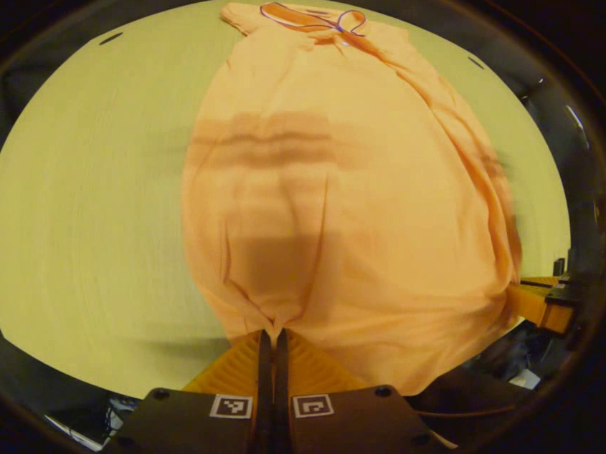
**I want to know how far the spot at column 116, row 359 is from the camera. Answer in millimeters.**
111

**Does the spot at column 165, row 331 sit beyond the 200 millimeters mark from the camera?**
No.

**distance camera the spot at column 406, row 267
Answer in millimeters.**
156

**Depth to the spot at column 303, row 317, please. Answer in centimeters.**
13.2

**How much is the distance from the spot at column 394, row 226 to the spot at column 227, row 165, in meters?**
0.123

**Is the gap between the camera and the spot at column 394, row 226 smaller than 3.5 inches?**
No.

